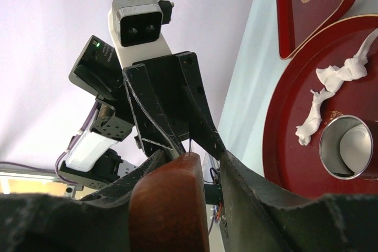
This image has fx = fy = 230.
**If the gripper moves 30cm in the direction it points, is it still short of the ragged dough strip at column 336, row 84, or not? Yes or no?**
No.

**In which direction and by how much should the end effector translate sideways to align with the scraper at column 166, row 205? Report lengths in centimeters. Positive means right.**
-0.8

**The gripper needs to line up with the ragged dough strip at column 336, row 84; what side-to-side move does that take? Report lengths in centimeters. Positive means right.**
19.3

